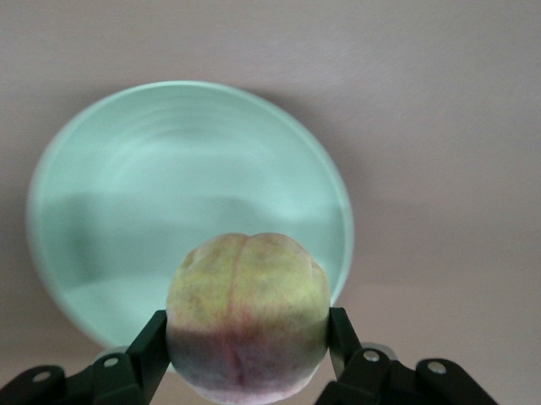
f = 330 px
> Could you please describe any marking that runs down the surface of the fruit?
A reddish crease runs vertically down the middle of the fruit.
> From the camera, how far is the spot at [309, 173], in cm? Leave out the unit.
23.5
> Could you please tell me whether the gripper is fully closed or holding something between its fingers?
Partly open, holding a fruit.
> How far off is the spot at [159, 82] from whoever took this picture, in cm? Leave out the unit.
21.0
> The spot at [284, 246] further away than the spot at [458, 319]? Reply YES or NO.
NO
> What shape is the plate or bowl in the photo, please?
It is round.
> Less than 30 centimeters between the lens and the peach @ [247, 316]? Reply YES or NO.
YES
